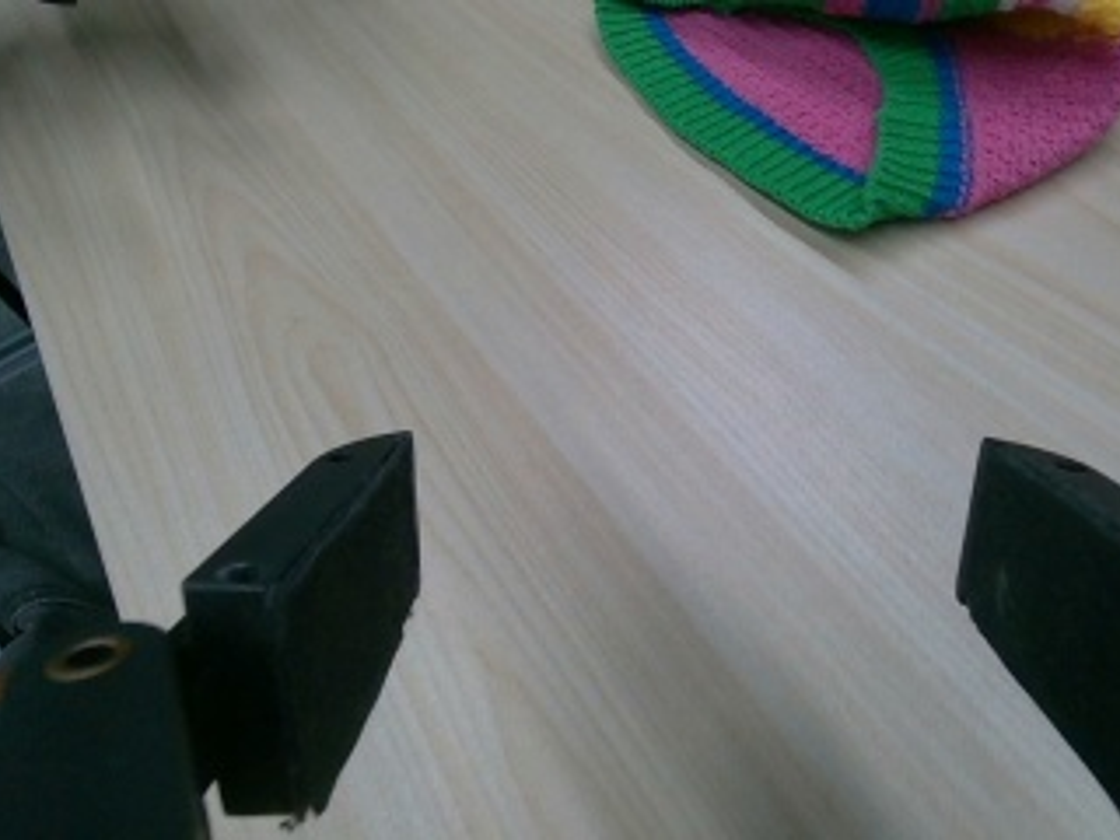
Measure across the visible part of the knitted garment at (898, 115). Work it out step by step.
True size ≈ 12.4 cm
Edges: (659, 115), (1118, 115)
Apparent size = 1118 - 659 = 459 px
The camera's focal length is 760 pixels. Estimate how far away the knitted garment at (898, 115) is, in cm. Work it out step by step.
Distance = focal length · true size / apparent size = 760 · 12.4 / 459 = 20.5 cm
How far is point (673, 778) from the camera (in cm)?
14.1
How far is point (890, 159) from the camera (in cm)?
19.7
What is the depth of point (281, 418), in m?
0.20
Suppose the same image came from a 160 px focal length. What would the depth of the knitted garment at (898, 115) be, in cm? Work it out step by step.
Distance = focal length · true size / apparent size = 160 · 12.4 / 459 = 4.3 cm
